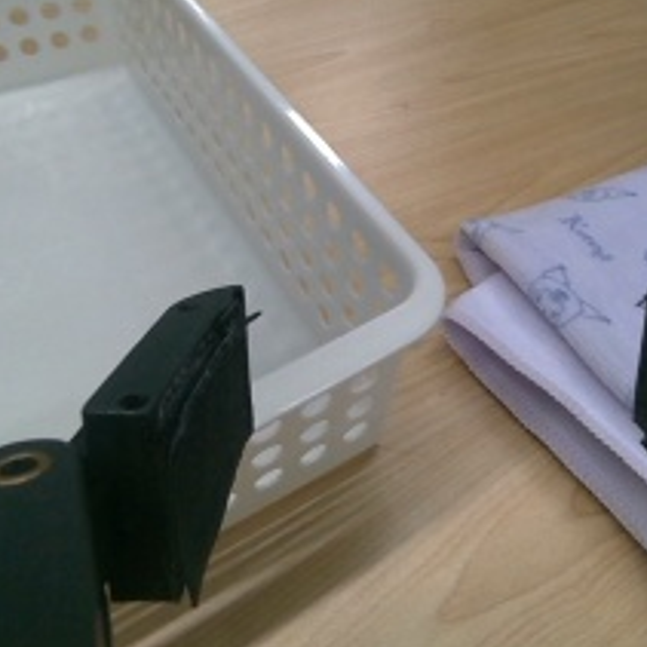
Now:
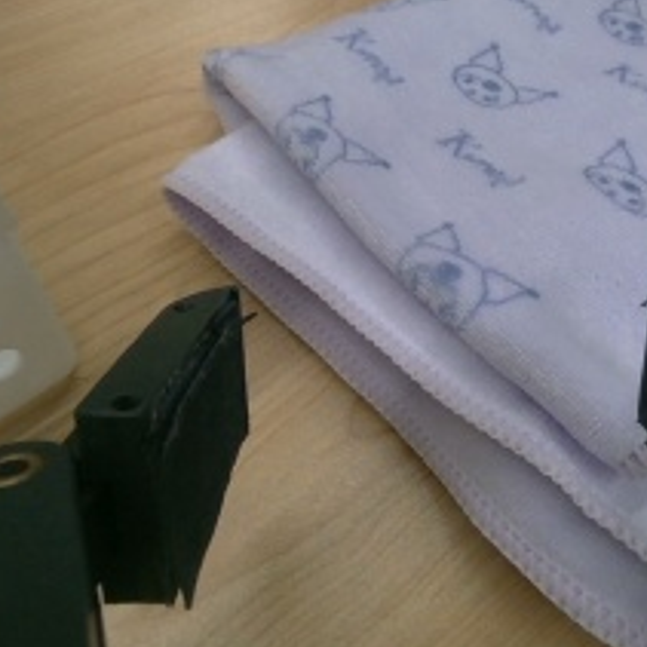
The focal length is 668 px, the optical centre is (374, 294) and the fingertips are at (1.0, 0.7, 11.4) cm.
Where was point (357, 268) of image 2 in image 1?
[591, 391]
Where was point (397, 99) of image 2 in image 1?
[610, 272]
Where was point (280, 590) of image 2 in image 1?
[518, 624]
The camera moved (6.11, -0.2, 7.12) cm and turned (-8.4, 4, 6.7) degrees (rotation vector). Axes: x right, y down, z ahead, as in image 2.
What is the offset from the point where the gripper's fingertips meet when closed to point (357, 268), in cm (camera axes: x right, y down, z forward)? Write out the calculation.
Match in image 1: (591, 391)
Lens distortion: small
Without the rotation = (591, 391) rotated by (8.4, -4, -6.7) degrees = (543, 269)
Parallax in x = 543 - 357 = 186 px
Pixels from centre = 543 - 374 = 169 px
Depth = (focal length * move right - pixels from centre * move ahead) / parallax = (668 * 6.11 - 169 * 7.12) / 186 = (4081.48 - 1203.28) / 186 = 2878.2 / 186 = 15.5 cm
Right of the camera = (x - centre x) * depth / focal length = (357 - 374) * 15.5 / 668 = -0.4 cm
Down from the camera = (y - centre y) * depth / focal length = (268 - 294) * 15.5 / 668 = -0.6 cm
Offset = (right, down, depth) - fingertips = (-0.4, -0.6, 15.5) - (1.0, 0.7, 11.4) = (-1.4, -1.3, 4.1) cm
Between the fingers? no
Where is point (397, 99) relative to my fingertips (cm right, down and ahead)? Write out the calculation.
Match in image 1: (610, 272)
Lens distortion: small
Without the rotation = (610, 272) rotated by (8.4, -4, -6.7) degrees = (553, 150)
Parallax in x = 553 - 397 = 156 px
Pixels from centre = 553 - 374 = 179 px
Depth = (focal length * move right - pixels from centre * move ahead) / parallax = (668 * 6.11 - 179 * 7.12) / 156 = (4081.48 - 1274.48) / 156 = 2807 / 156 = 18.0 cm
Right of the camera = (x - centre x) * depth / focal length = (397 - 374) * 18.0 / 668 = 0.6 cm
Down from the camera = (y - centre y) * depth / focal length = (99 - 294) * 18.0 / 668 = -5.3 cm
Offset = (right, down, depth) - fingertips = (0.6, -5.3, 18.0) - (1.0, 0.7, 11.4) = (-0.4, -6.0, 6.6) cm
Between the fingers? no
